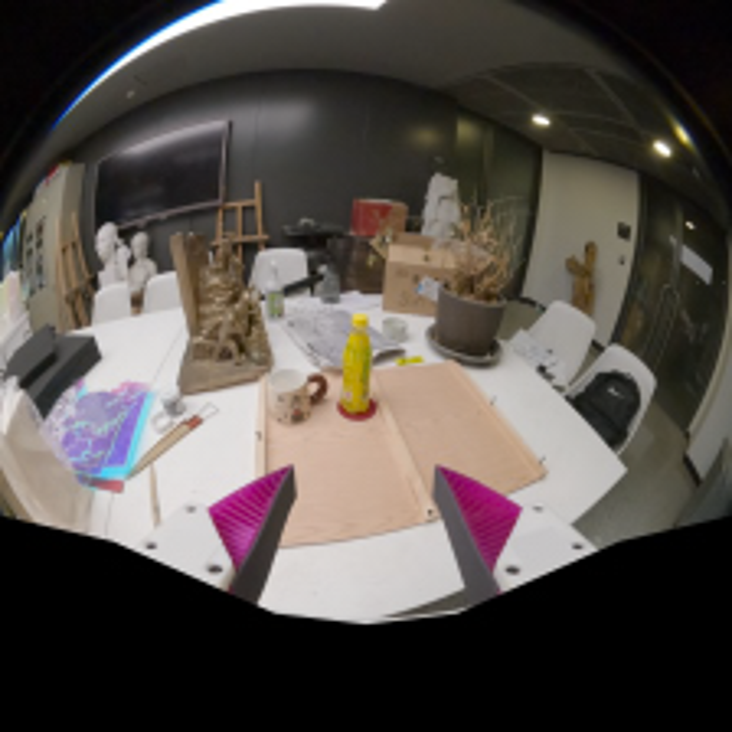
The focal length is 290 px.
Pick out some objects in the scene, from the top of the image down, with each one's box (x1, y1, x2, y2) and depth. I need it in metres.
- cardboard box: [350, 199, 408, 235]; 2.089 m
- white bust sculpture: [127, 232, 157, 294]; 1.771 m
- wooden board: [170, 232, 209, 333]; 0.656 m
- cardboard box: [382, 235, 454, 317]; 1.066 m
- bronze statue: [193, 239, 271, 366]; 0.759 m
- white chair: [248, 248, 307, 294]; 1.831 m
- white chair: [144, 271, 180, 314]; 1.363 m
- white chair: [529, 301, 595, 382]; 1.431 m
- yellow bottle: [340, 314, 373, 415]; 0.564 m
- ceramic mug: [268, 369, 327, 425]; 0.558 m

